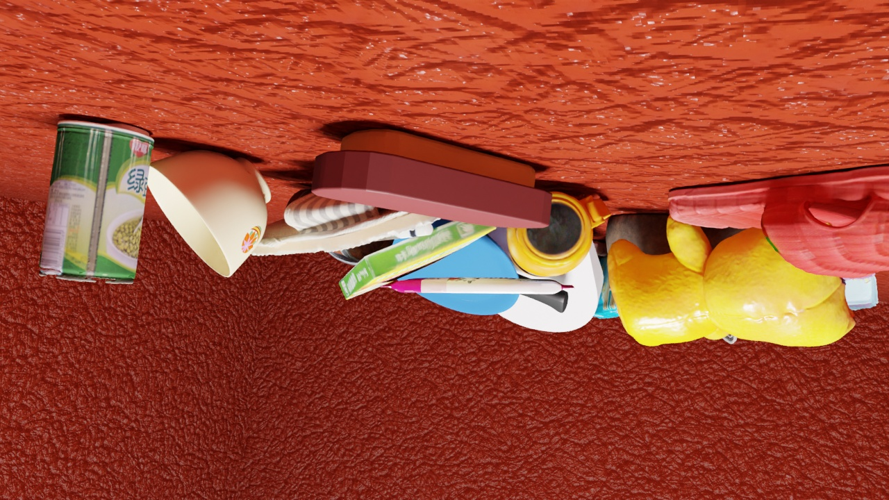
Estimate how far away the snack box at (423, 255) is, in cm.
66.4
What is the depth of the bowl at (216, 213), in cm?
57.3
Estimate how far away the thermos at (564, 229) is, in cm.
62.0
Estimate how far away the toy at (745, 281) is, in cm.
56.3
